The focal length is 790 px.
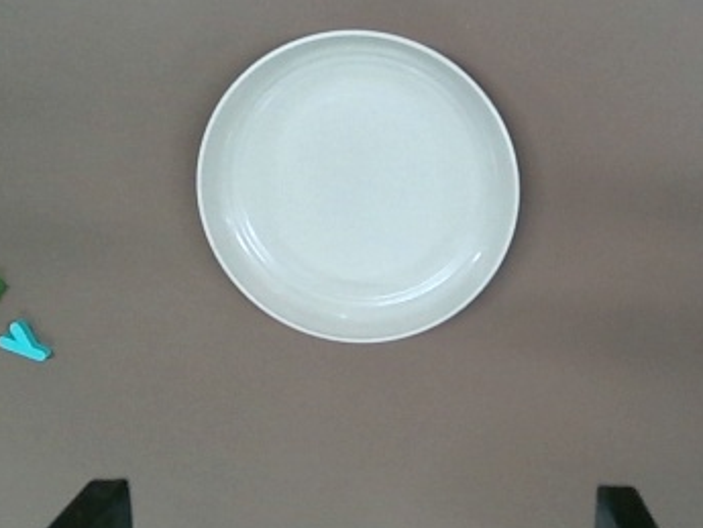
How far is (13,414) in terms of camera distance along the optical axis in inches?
23.76

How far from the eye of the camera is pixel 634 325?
0.514 metres

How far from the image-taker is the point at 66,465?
613 mm

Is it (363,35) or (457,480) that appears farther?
(457,480)

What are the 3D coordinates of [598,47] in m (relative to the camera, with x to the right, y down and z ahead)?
(0.149, -0.131, 0.459)

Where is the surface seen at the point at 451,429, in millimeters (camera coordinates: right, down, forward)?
(71, 116, 559)

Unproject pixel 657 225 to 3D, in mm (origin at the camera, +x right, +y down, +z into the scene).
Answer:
(196, -25, 490)

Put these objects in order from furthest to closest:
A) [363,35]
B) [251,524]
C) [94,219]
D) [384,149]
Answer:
[251,524]
[94,219]
[384,149]
[363,35]

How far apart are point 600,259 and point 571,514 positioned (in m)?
0.195

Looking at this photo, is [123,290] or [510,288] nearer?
[510,288]

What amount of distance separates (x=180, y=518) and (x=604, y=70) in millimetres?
444

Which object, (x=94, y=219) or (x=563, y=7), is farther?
(x=94, y=219)

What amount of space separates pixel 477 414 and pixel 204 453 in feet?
0.658

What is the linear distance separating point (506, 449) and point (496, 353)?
0.246 ft

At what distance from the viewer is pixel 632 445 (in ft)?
1.784

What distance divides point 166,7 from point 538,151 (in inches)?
9.75

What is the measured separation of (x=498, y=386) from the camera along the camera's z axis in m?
0.543

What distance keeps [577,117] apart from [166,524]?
425 mm

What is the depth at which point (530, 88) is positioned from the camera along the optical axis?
0.473m

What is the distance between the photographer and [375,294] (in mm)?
525

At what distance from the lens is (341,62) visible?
473 millimetres

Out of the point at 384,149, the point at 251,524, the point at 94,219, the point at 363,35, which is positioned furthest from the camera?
the point at 251,524

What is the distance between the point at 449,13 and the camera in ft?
1.524
